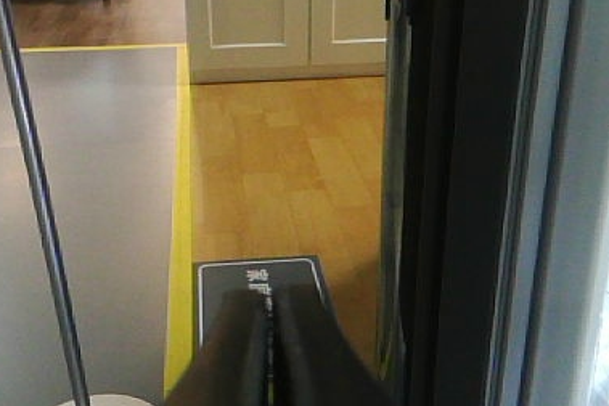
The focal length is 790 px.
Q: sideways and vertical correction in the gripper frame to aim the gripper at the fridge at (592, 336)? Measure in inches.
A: 7.2 in to the right, 7.4 in down
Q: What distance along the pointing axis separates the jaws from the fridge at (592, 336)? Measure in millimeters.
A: 264 mm
